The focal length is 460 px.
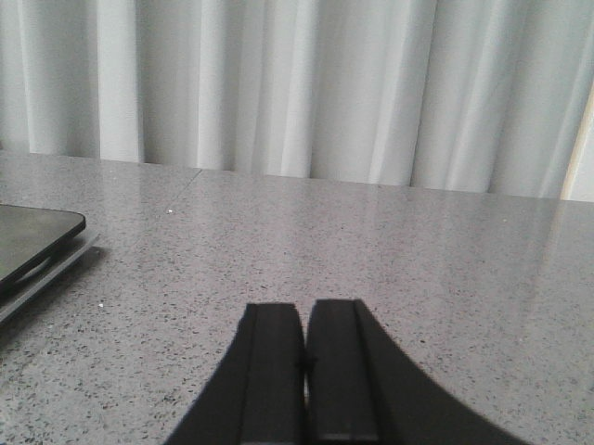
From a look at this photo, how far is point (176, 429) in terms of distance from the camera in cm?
6.5

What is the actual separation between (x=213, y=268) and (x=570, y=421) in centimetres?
27.2

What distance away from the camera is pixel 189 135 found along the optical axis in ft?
2.414

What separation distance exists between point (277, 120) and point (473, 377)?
1.674 feet

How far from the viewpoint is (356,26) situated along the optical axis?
664 millimetres

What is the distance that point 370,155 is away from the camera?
28.33 inches

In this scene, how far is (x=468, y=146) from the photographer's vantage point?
2.324ft

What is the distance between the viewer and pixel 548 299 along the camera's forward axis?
39.7cm

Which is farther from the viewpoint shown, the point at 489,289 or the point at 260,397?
the point at 489,289

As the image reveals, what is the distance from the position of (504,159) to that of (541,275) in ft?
1.092

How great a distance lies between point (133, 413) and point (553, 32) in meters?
0.714

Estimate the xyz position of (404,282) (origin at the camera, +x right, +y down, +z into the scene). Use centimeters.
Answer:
(9.7, 6.2, 40.3)

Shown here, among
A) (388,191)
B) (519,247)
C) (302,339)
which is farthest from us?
(388,191)

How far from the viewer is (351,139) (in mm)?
719

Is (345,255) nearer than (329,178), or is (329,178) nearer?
(345,255)

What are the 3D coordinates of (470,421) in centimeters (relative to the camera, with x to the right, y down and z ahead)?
(2.5, 3.0, 6.5)

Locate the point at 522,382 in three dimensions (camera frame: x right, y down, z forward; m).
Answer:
(0.141, 0.106, 0.286)

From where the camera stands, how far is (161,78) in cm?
70.4

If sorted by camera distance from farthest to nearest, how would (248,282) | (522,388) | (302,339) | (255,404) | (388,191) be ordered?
(388,191) → (248,282) → (522,388) → (302,339) → (255,404)

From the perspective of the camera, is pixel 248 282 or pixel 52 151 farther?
pixel 52 151

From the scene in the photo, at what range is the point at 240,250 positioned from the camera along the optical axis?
0.436 m

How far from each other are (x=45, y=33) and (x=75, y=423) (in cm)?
61.3

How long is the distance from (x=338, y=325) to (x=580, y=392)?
26.2 centimetres
